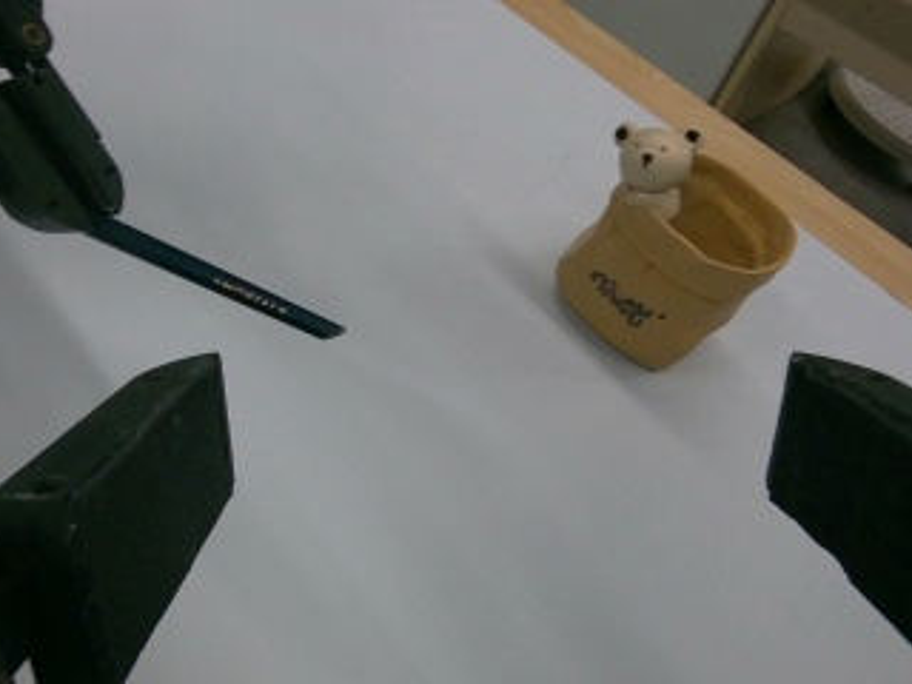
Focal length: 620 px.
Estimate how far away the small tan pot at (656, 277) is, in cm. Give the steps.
Actual size ≈ 9.6 cm
Edge pixels: (596, 331), (745, 182)
Size in the image = √((745 - 596)² + (331 - 182)²) = 211 px
Depth = focal length · actual size / size in the image = 620 · 9.6 / 211 = 28.2 cm
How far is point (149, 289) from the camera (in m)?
0.278
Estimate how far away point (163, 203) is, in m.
0.308
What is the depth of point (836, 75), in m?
1.683
